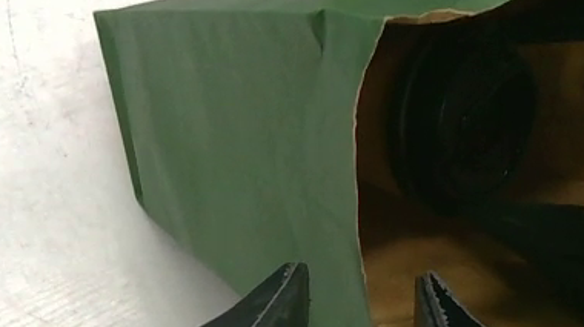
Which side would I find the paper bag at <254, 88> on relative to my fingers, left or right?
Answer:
Left.
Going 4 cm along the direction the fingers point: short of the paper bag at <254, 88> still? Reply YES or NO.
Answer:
YES.
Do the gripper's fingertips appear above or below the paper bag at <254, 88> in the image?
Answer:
Below.
